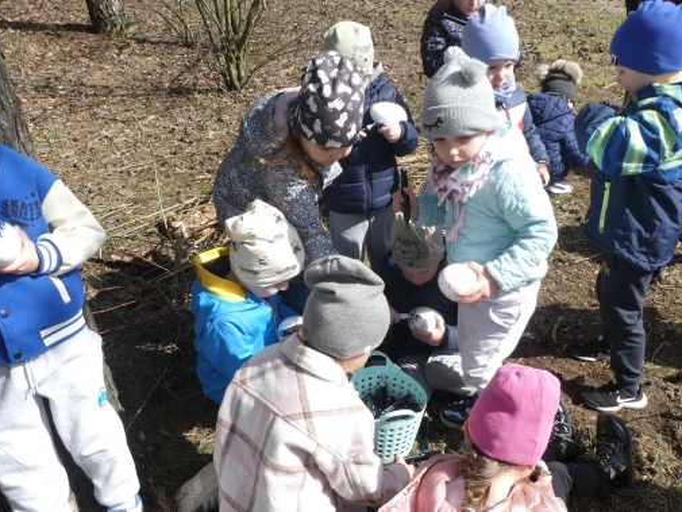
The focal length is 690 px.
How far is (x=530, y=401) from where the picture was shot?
2154mm

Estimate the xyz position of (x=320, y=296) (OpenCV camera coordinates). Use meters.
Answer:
(-0.07, 0.13, 2.26)

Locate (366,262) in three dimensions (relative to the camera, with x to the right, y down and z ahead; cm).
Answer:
(18, 5, 474)

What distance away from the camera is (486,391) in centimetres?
226

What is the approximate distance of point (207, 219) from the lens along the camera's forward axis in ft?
16.3

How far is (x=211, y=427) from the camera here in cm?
357

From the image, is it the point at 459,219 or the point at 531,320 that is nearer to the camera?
the point at 459,219

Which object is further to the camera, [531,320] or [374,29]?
[374,29]

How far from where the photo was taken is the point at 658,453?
3.39 metres

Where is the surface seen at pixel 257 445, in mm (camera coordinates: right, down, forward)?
(-283, 640, 2357)

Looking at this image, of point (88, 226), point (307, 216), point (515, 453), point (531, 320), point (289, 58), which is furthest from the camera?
point (289, 58)

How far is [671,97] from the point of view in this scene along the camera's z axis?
2933mm

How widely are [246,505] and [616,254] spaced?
199cm

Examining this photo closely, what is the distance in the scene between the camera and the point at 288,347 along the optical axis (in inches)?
92.4

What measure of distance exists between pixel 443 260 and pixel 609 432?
3.86 ft

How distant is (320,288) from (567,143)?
3.60 meters

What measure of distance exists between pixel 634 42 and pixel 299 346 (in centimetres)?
195

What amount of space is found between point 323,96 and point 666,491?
2382 millimetres

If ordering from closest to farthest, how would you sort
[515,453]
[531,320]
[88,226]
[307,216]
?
1. [515,453]
2. [88,226]
3. [307,216]
4. [531,320]

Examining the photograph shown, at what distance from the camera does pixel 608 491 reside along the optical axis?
10.4ft

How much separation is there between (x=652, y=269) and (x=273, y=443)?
1.99 m

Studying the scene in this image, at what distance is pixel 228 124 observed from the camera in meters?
6.66
